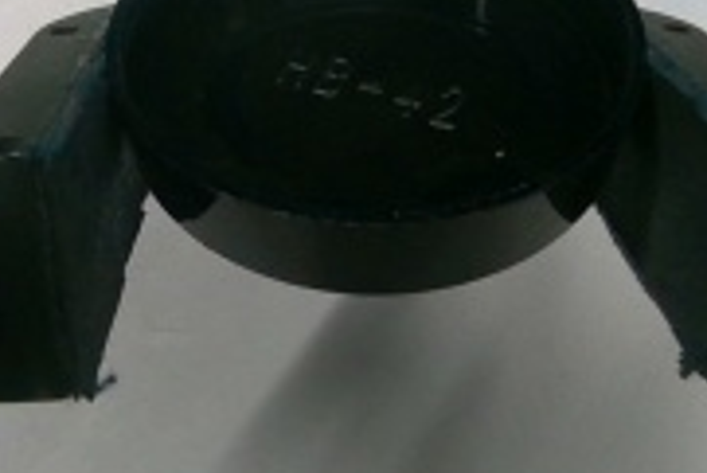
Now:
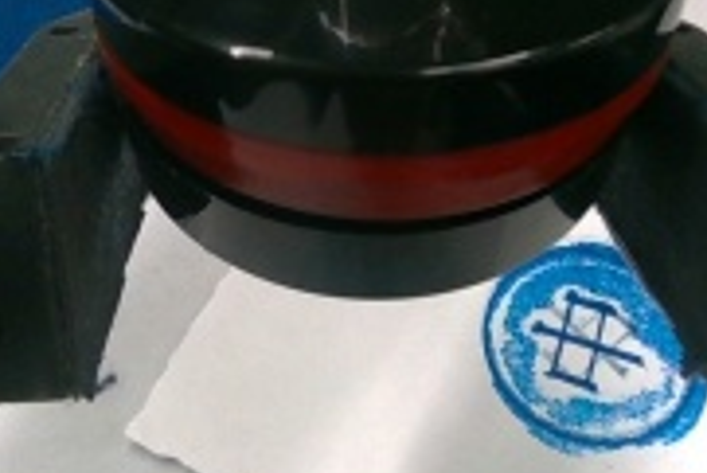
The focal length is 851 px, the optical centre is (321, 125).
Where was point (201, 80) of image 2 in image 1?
on the gripper
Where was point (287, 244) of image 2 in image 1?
on the gripper
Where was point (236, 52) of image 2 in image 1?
moved
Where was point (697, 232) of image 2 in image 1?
on the gripper
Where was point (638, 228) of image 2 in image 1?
on the gripper
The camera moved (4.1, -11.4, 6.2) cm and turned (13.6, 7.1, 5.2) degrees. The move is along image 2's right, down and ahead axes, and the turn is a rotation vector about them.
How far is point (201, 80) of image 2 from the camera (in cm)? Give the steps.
In image 1: it moves with the camera, so can't triangulate
Estimated depth ≈ 6.1 cm
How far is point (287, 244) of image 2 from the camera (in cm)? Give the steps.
In image 1: it moves with the camera, so can't triangulate
Estimated depth ≈ 6.9 cm
